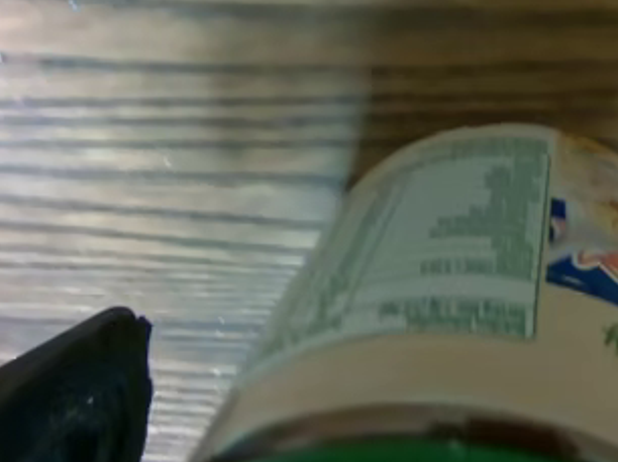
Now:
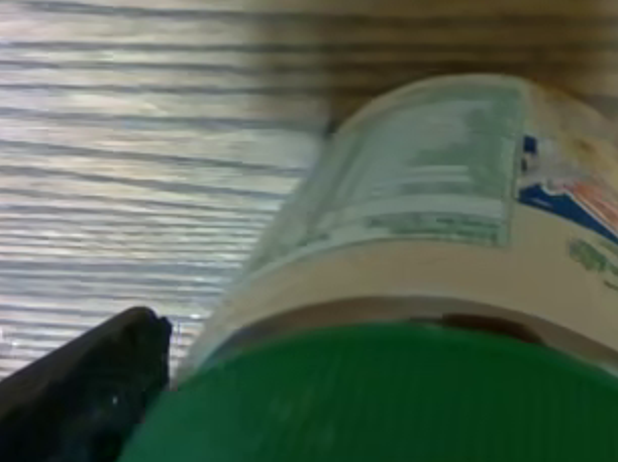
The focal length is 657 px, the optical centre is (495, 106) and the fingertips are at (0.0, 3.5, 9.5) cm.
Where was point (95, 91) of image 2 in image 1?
[110, 147]
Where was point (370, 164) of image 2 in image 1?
[387, 234]
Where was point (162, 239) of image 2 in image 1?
[181, 294]
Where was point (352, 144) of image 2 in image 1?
[369, 206]
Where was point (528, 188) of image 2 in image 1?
[557, 263]
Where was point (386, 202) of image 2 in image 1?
[402, 284]
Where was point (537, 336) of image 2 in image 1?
[571, 446]
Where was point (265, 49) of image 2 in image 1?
[279, 102]
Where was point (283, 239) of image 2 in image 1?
[294, 320]
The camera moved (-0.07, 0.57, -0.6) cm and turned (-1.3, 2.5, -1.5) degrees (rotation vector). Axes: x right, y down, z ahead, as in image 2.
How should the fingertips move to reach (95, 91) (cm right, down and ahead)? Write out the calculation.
Same point in image 1: (110, 147)
Lens distortion: small
With the camera's turn undone = (110, 147) rotated by (1.3, -2.5, 1.5) degrees = (70, 122)
Parallax in y = 122 − 91 = 31 px
Pixels from centre = 122 − 106 = 16 px
Depth = (focal length × move down − pixels from centre × move ahead) / parallax = (657 × 0.57 − 16 × (-0.6)) / 31 = (374.49 − (-9.6)) / 31 = 384.09 / 31 = 12.4 cm
Right of the camera = (x − centre x) × depth / focal length = (95 − 495) × 12.4 / 657 = -7.5 cm
Down from the camera = (y − centre y) × depth / focal length = (91 − 106) × 12.4 / 657 = -0.3 cm
From the fingertips = (right, down, depth) − fingertips = (-7.5, -0.3, 12.4) − (0.0, 3.5, 9.5) = (-7.5, -3.8, 2.9) cm
Between the fingers? no
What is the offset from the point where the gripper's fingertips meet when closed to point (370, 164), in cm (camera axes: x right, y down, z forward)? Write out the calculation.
Same point in image 1: (387, 234)
Lens distortion: small
With the camera's turn undone = (387, 234) rotated by (1.3, -2.5, 1.5) degrees = (355, 216)
Parallax in y = 216 − 164 = 52 px
Pixels from centre = 216 − 106 = 110 px
Depth = (focal length × move down − pixels from centre × move ahead) / parallax = (657 × 0.57 − 110 × (-0.6)) / 52 = (374.49 − (-66)) / 52 = 440.49 / 52 = 8.5 cm
Right of the camera = (x − centre x) × depth / focal length = (370 − 495) × 8.5 / 657 = -1.6 cm
Down from the camera = (y − centre y) × depth / focal length = (164 − 106) × 8.5 / 657 = 0.8 cm
From the fingertips = (right, down, depth) − fingertips = (-1.6, 0.8, 8.5) − (0.0, 3.5, 9.5) = (-1.6, -2.7, -1.0) cm
Between the fingers? no
